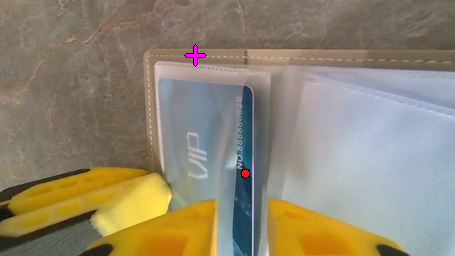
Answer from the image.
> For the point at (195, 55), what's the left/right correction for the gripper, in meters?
0.022 to the left
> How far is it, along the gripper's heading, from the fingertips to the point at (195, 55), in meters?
0.062
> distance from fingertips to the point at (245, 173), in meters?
0.020
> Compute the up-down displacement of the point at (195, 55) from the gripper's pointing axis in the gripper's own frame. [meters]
0.033 up
